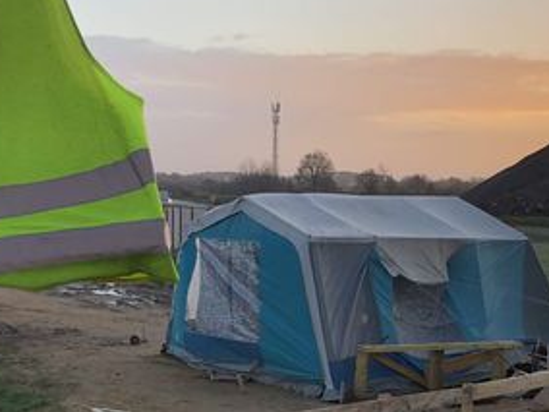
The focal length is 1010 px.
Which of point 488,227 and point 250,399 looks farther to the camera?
point 488,227

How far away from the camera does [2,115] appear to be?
3.03 metres

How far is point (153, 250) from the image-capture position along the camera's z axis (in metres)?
2.95

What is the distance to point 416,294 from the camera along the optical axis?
13.5m

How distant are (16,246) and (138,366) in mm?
11777

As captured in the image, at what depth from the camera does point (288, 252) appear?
1281 centimetres

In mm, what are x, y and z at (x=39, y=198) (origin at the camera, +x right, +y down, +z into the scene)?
(-669, -20, 2942)

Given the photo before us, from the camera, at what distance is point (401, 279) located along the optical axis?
13.4 m

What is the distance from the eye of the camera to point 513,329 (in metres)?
14.0

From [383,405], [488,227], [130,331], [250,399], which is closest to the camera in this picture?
[383,405]

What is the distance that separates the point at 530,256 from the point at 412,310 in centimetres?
217

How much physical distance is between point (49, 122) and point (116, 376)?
11.1 meters

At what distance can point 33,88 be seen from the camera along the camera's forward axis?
3015 millimetres

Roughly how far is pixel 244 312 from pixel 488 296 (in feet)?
11.2

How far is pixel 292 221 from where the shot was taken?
12972 mm

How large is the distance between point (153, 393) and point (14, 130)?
9982mm

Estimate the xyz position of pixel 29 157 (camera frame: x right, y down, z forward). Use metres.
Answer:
(-0.70, -0.14, 2.98)

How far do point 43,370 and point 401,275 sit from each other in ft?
16.8

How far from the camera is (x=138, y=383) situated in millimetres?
13194

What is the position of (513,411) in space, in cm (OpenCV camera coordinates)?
(287, 246, 1190)

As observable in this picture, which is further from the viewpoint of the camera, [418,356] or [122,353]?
[122,353]

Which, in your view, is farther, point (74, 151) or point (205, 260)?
point (205, 260)

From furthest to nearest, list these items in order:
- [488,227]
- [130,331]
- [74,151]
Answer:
[130,331], [488,227], [74,151]
